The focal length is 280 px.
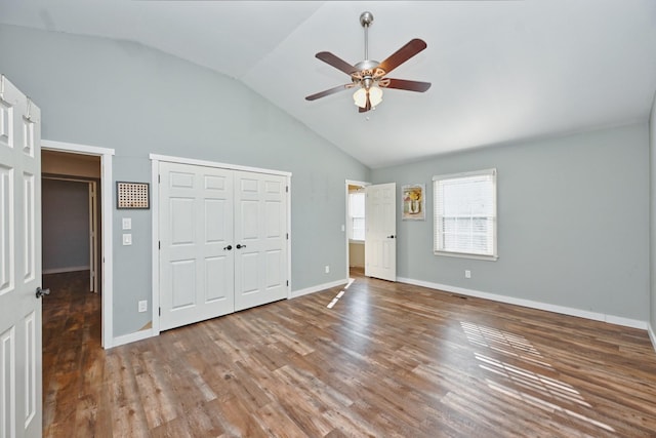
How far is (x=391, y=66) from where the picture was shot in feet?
6.88

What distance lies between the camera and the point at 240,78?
3973 millimetres

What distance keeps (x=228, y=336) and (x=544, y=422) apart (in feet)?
9.57

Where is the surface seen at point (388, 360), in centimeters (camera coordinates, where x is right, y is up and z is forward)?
(57, -133, 263)

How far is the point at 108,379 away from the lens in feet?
7.76

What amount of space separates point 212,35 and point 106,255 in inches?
104

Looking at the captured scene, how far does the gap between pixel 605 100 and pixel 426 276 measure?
343 centimetres

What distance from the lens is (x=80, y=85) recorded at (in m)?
2.81

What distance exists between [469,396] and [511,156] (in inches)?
141

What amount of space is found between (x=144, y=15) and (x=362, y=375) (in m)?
3.90

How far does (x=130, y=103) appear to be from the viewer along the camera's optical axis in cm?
310

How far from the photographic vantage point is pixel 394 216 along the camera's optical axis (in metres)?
5.61

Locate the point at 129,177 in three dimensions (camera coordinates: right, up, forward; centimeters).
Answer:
(-220, 45, 310)

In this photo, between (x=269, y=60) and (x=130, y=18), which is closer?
(x=130, y=18)

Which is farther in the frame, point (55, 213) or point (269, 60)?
point (55, 213)

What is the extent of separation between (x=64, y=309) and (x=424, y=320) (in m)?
5.16

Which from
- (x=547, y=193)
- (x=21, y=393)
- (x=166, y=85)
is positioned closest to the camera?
(x=21, y=393)

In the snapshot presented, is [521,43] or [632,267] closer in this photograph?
[521,43]

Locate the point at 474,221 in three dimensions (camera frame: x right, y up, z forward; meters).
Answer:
(2.43, -0.03, 4.66)

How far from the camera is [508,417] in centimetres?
188

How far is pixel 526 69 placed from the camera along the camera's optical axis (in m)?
2.81

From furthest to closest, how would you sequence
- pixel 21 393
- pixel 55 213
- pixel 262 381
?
pixel 55 213
pixel 262 381
pixel 21 393

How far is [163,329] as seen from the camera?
10.9ft
